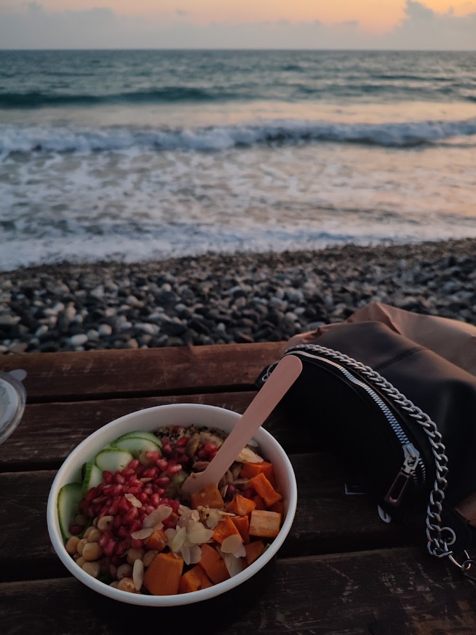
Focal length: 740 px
- depth reading for the metal zipper: 0.517 m
- depth reading for point (474, 513): 0.504 m
- lens-to-cucumber slice at (67, 506) distance: 0.470 m
